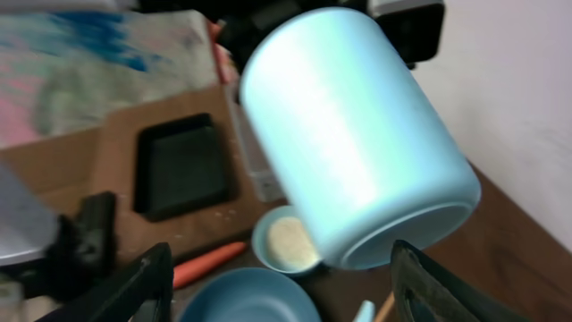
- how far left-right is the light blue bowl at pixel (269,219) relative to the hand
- 0.03 meters to the left
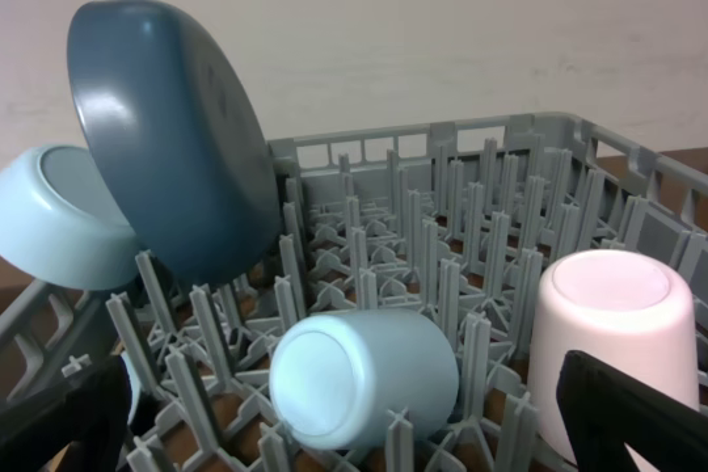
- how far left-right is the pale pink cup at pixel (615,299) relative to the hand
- 0.11 meters to the right
